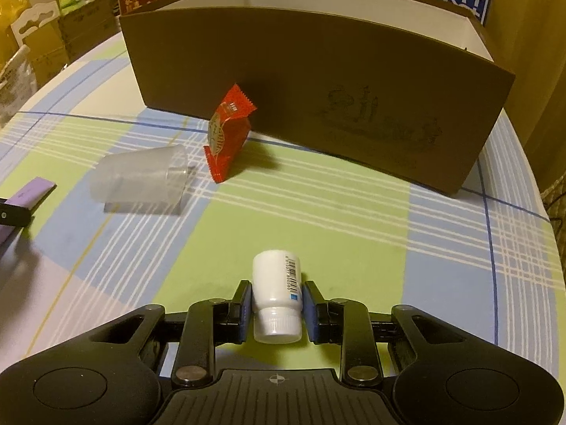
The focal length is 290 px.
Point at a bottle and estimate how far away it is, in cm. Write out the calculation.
Pixel: (277, 292)
Opposite edges: (275, 250), (278, 344)
Apparent span = sqrt((278 - 275)^2 + (344 - 250)^2) = 94 px
Real span: about 4.6 cm
Distance = focal length * real span / apparent span = 290 * 4.6 / 94 = 14.2 cm
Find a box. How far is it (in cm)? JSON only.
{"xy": [316, 104], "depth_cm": 21.1}
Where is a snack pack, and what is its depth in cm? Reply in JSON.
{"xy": [228, 133], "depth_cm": 21.2}
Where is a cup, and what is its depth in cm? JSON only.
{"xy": [142, 178], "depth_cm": 20.1}
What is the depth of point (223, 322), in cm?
9.4
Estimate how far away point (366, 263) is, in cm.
18.4
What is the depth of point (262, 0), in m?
0.363
